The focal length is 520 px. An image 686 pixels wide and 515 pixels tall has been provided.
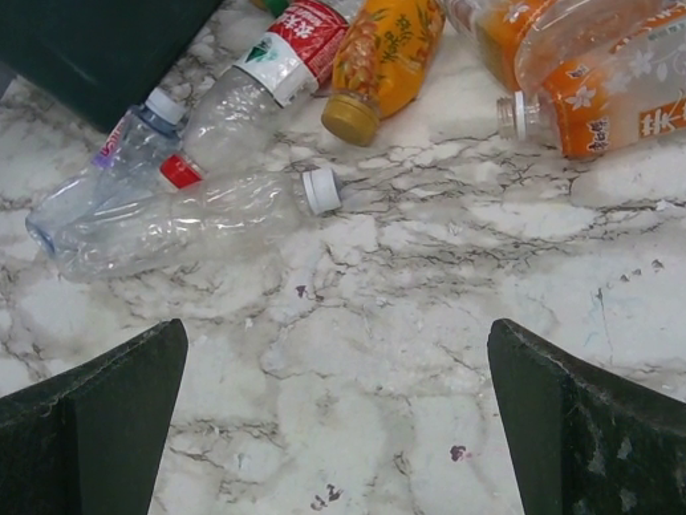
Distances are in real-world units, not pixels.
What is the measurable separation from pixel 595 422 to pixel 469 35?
33.4cm

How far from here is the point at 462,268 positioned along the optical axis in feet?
1.087

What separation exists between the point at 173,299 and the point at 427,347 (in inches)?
8.32

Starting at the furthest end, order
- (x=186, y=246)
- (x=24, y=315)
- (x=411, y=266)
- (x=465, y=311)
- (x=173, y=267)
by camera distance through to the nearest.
1. (x=24, y=315)
2. (x=173, y=267)
3. (x=186, y=246)
4. (x=411, y=266)
5. (x=465, y=311)

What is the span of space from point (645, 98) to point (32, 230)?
471 mm

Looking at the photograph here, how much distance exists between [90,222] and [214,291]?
101 mm

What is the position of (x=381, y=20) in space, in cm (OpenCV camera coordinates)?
(2.7, -16.4, 36.0)

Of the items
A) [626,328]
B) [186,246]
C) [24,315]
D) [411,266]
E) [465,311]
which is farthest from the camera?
[24,315]

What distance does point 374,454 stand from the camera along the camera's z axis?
1.007 ft

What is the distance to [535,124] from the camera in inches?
12.31

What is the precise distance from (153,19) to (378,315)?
0.363m

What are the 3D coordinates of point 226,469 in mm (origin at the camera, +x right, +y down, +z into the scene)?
(-77, 140, 340)

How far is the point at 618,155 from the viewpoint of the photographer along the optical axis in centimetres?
32.0

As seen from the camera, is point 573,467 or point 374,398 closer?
point 573,467

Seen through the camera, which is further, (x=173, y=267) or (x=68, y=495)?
(x=173, y=267)

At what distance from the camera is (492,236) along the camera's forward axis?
332 millimetres

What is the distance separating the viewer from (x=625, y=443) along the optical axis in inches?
2.84

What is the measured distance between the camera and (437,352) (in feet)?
1.038

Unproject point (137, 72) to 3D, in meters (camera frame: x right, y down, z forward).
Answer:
(-0.199, -0.179, 0.507)

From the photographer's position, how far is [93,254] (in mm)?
377

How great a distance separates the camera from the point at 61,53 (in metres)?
0.446

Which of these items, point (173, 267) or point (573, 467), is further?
point (173, 267)

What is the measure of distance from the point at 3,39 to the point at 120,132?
107mm
